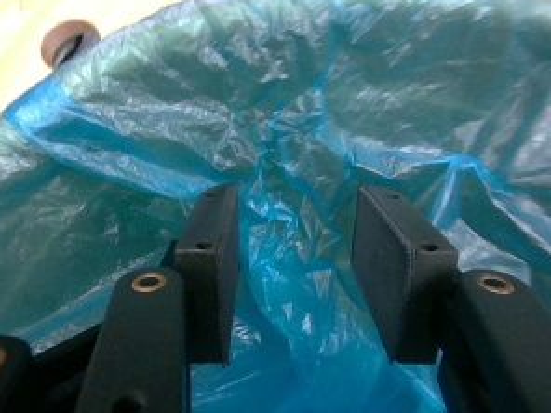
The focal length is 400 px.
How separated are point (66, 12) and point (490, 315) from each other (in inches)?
14.90

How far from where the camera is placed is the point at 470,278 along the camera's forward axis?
0.074 m

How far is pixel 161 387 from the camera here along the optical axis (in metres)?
0.049

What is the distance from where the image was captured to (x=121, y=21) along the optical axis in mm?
321

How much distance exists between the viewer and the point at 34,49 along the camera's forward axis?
317 millimetres

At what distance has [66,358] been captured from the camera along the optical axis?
0.066 meters

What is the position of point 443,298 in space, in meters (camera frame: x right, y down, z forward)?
(0.031, 0.017, 0.076)

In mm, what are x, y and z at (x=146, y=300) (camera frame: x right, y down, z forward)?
(-21, 16, 66)

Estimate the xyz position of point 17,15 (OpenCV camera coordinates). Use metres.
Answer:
(-0.216, -0.160, 0.326)

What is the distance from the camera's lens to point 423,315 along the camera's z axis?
79 mm

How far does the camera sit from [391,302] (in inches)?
3.32

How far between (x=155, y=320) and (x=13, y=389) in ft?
0.065

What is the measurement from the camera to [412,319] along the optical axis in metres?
0.079

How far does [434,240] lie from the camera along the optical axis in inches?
3.13

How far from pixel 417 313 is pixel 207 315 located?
41 mm

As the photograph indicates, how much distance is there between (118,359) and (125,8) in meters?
0.343
